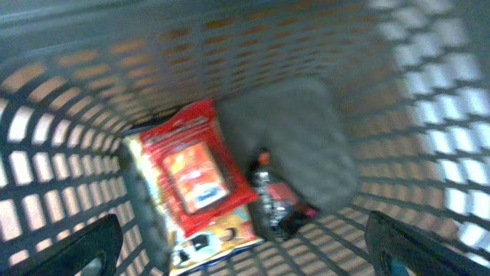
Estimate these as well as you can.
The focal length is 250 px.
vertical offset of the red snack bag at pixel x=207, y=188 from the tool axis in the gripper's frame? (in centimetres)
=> The gripper should go 13.5 cm down.
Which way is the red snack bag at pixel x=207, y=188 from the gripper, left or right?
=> I'm going with left.
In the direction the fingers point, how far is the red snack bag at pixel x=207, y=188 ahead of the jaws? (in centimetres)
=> About 19.9 cm along the axis.
